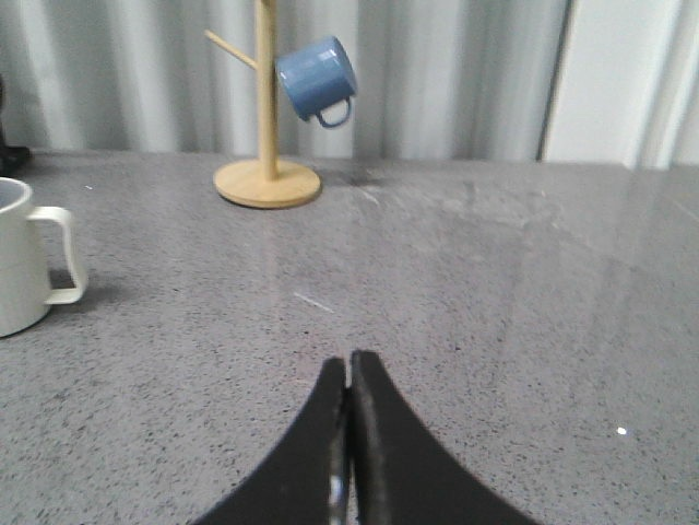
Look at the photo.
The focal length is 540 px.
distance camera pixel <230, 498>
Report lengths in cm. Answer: 6.6 centimeters from the camera.
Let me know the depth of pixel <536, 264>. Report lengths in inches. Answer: It's 20.5 inches away.
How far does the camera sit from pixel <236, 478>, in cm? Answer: Somewhere near 29.3 centimeters.
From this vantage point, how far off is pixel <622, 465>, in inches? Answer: 12.3 inches.
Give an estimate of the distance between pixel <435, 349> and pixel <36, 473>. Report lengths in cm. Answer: It comes to 26.0 centimeters.
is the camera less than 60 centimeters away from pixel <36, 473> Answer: Yes.
